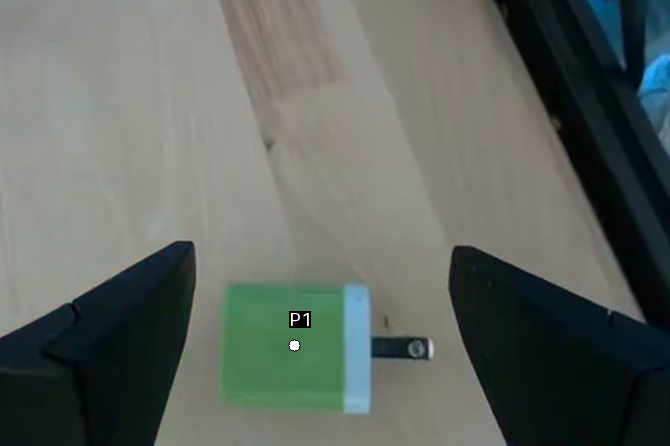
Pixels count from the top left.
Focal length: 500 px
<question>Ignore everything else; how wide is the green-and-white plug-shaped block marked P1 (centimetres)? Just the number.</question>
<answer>4.2</answer>
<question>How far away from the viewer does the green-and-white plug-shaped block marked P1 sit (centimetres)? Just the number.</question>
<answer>14.0</answer>
